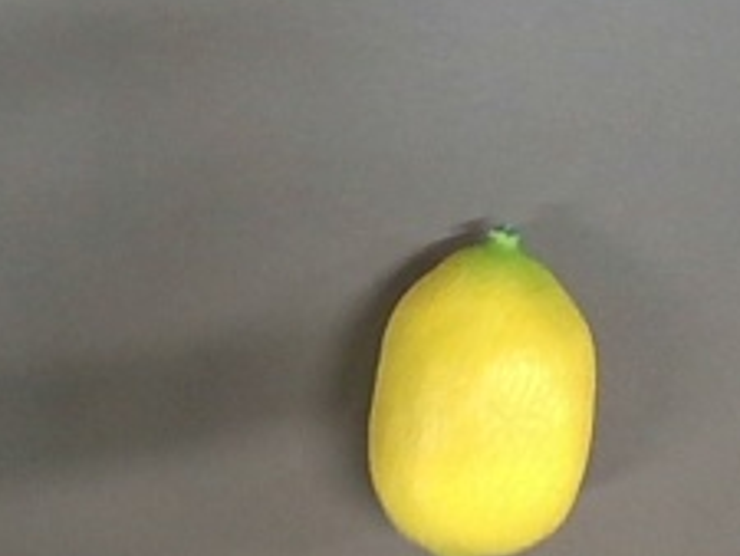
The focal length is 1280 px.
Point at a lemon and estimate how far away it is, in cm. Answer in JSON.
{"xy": [478, 445], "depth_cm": 33.3}
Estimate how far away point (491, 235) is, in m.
0.36
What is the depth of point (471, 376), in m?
0.33
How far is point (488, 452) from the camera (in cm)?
33.4
